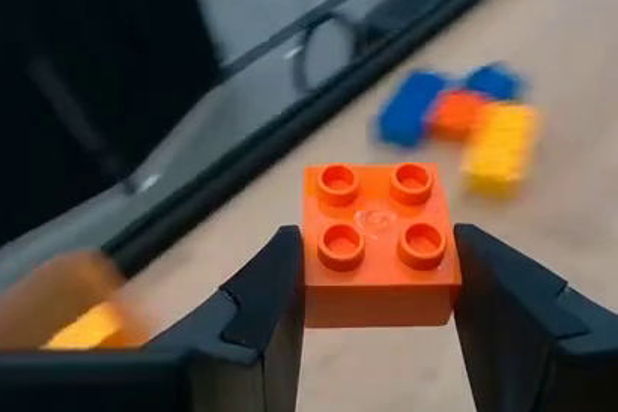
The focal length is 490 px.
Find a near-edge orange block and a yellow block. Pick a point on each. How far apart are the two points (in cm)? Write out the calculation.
Near-edge orange block: pixel (382, 268), depth ≈ 9.6 cm
Yellow block: pixel (502, 139), depth ≈ 30.9 cm
Offset across the image ≈ 11.1 cm
Depth offset = 30.9 − 9.6 = 21.3 cm
Total distance = √(offset across the image² + depth offset²) = √(11.1² + 21.3²) = 24.0 cm
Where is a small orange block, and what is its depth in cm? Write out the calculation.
Position in the image: (456, 113)
Edge pixels: (432, 108), (480, 120)
Size in the image = √((480 − 432)² + (120 − 108)²) = 49 px
Physical size ≈ 3.3 cm
Depth = focal length × physical size ÷ size in the image = 490 × 3.3 ÷ 49 = 33.0 cm
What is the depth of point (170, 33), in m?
1.428
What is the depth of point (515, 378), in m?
0.065
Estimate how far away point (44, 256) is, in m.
1.337
